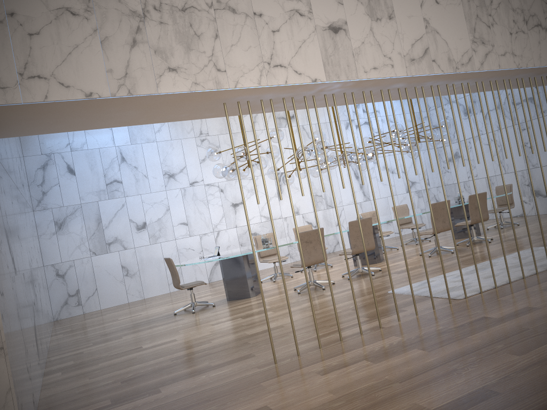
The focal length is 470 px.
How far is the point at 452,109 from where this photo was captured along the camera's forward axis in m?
5.53

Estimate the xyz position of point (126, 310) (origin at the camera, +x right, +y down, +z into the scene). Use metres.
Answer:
(-3.08, 2.22, 9.91)

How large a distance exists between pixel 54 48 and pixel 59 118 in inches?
25.2

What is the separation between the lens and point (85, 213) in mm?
11034

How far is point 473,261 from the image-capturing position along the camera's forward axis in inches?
298

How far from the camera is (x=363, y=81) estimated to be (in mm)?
4853

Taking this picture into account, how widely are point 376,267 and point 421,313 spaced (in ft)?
12.9

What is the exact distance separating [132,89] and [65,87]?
492 mm

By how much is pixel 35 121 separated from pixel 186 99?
127cm

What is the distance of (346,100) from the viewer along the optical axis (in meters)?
4.94

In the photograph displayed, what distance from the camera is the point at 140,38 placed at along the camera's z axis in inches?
152

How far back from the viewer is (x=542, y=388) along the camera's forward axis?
2829mm

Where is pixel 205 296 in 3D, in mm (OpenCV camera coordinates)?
(-1408, 1883, 9792)

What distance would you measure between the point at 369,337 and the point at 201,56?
303 centimetres

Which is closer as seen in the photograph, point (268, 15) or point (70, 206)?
point (268, 15)

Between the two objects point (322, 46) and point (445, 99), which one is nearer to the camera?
point (322, 46)

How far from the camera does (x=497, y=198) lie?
11806 mm

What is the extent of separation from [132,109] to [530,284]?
4.67 m

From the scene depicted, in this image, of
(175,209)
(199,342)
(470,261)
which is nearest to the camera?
(199,342)

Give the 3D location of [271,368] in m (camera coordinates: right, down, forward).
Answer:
(-0.02, 1.46, 4.24)

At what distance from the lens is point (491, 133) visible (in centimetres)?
1359

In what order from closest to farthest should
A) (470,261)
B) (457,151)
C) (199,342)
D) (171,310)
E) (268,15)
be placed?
(268,15)
(199,342)
(470,261)
(171,310)
(457,151)

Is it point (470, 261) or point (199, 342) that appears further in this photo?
point (470, 261)
